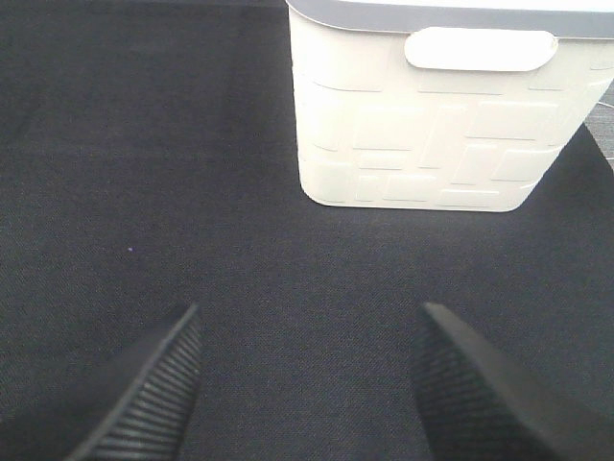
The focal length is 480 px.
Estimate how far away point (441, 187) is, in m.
0.413
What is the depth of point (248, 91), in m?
0.552
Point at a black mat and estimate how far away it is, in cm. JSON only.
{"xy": [145, 144], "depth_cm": 49.1}
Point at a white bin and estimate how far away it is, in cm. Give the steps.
Location: (422, 134)
Edge pixels: (295, 106), (594, 106)
Size in the image = 594 - 295 = 299 px
True size ≈ 21.0 cm
Depth = focal length × true size / size in the image = 480 × 21.0 / 299 = 33.7 cm
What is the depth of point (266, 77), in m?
0.570
